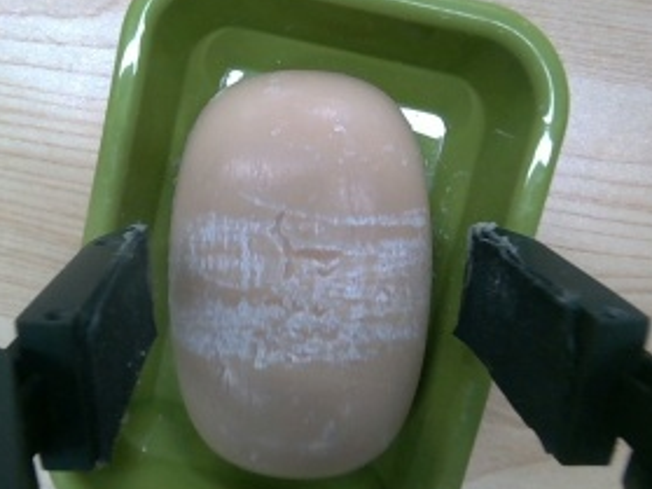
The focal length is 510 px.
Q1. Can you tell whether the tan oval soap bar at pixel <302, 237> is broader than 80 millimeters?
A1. no

